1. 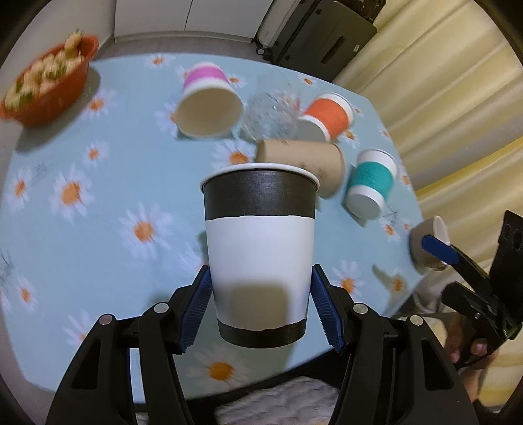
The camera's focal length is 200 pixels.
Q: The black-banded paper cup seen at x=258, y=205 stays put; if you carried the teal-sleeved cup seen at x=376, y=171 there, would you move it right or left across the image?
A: Left
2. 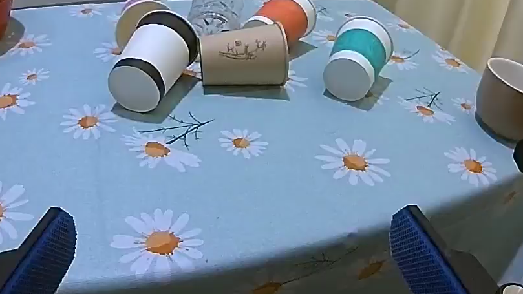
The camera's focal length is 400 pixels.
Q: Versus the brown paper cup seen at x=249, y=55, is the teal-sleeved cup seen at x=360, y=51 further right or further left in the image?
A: Right
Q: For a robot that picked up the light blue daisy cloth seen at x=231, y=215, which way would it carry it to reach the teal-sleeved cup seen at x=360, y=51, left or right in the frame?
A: Right
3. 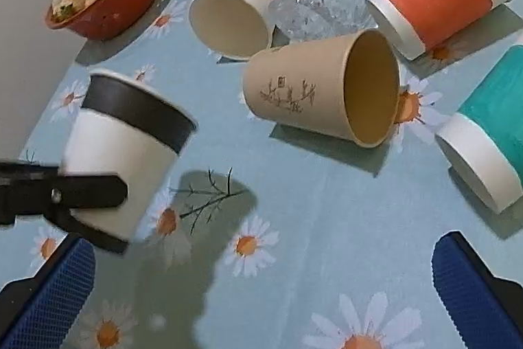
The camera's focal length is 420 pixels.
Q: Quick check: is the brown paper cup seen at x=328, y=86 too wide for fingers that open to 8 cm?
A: No
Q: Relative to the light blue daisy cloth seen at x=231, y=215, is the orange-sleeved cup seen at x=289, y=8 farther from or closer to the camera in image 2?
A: Farther
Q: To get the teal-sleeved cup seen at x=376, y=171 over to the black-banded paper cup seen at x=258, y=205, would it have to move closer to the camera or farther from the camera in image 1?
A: Closer
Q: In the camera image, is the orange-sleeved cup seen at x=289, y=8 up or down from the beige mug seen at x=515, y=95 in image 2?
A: Up
